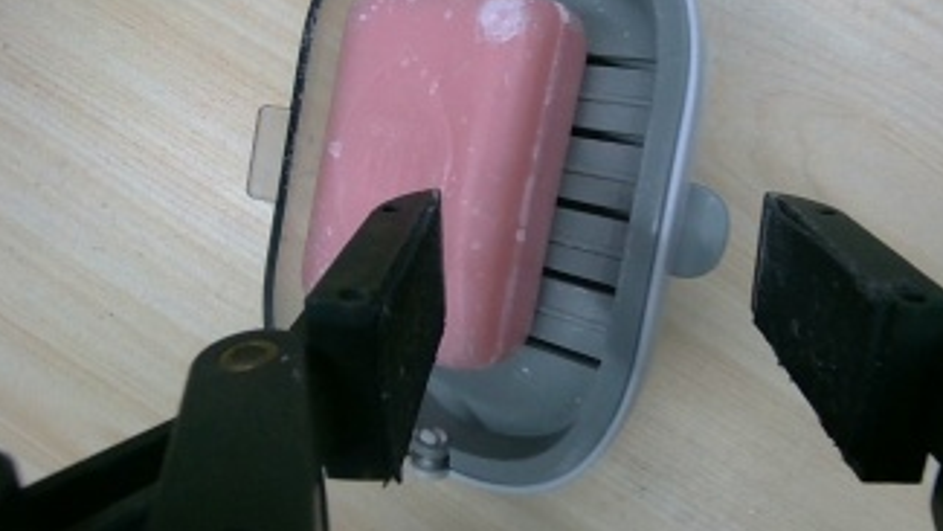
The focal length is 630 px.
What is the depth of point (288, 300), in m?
0.191
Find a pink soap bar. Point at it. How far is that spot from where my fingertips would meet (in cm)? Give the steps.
Where the fingertips would meet: pixel (597, 236), depth ≈ 11.2 cm
Pink soap bar: pixel (465, 56), depth ≈ 14.3 cm
Ahead = object depth − fingertip depth = 14.3 − 11.2 = 3.1 cm
Right of the fingertips ≈ -2.7 cm
Down from the fingertips ≈ -3.9 cm
Straight-line distance = √(ahead² + right² + down²) = √(3.1² + (-2.7)² + (-3.9)²) = 5.7 cm
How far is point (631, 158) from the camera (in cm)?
15.1
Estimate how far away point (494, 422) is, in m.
0.147
